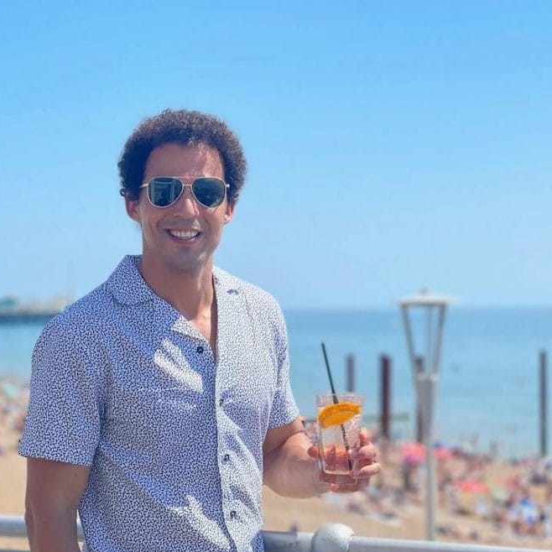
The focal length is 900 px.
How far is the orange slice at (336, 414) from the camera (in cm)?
183.7
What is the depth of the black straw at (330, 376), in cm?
201.8
